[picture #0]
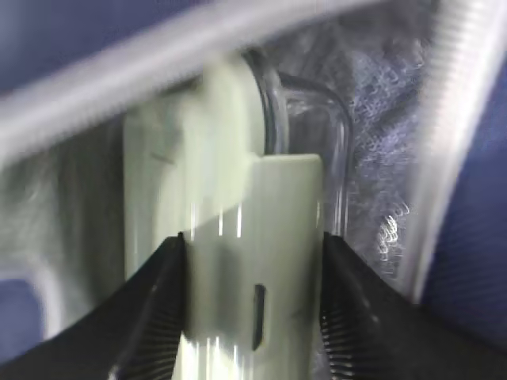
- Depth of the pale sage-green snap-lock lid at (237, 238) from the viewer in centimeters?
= 9.0
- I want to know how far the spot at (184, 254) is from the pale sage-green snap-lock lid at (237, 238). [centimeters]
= 2.2
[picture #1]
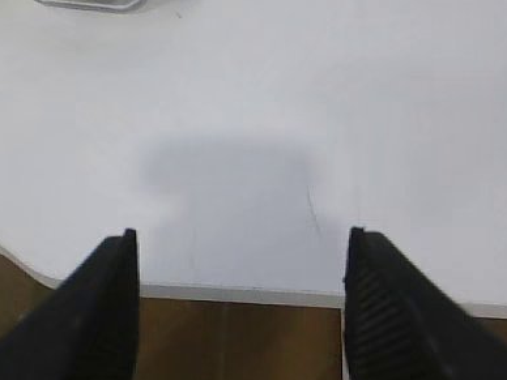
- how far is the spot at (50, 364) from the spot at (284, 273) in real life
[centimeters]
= 26.9
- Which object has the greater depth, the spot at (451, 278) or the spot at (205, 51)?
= spot at (205, 51)
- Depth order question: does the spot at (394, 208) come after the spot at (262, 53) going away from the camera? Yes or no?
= no
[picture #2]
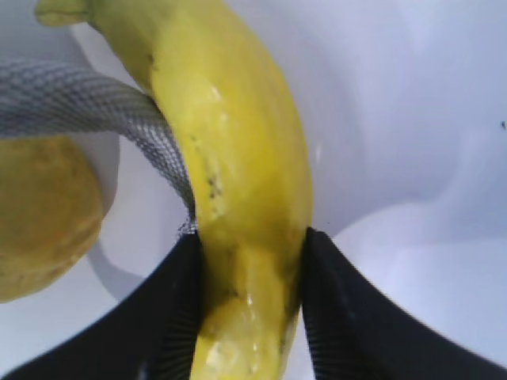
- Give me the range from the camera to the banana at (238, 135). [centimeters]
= 9.1
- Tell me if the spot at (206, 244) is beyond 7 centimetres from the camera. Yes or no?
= yes
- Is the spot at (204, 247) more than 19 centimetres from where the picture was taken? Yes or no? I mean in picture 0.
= no
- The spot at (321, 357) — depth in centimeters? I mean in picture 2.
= 9.3
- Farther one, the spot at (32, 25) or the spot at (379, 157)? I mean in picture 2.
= spot at (32, 25)
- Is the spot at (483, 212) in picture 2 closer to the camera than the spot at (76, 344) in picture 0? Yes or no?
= no
